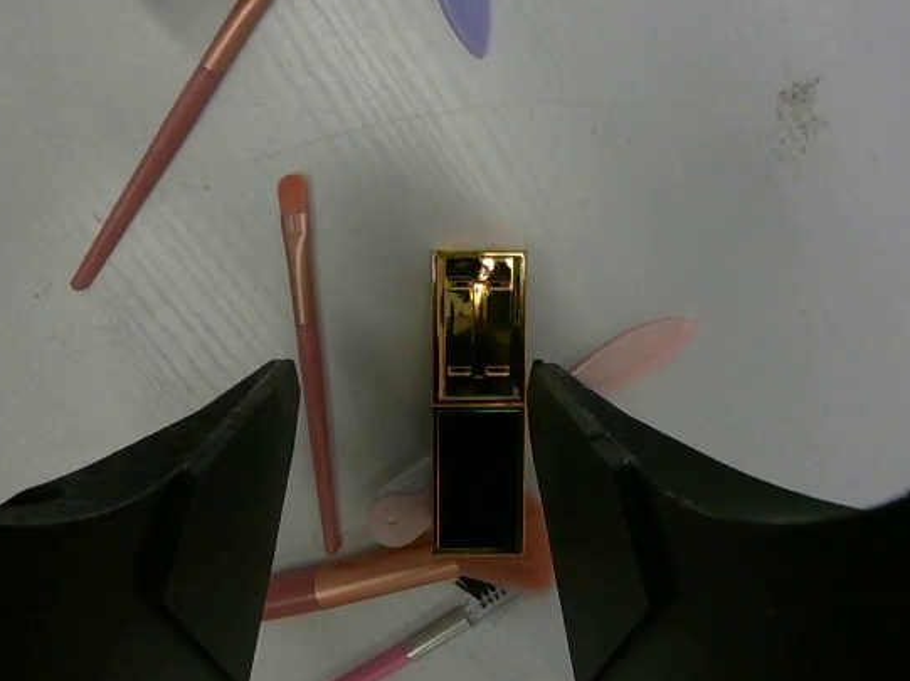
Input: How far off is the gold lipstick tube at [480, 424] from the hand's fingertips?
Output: 2.3 cm.
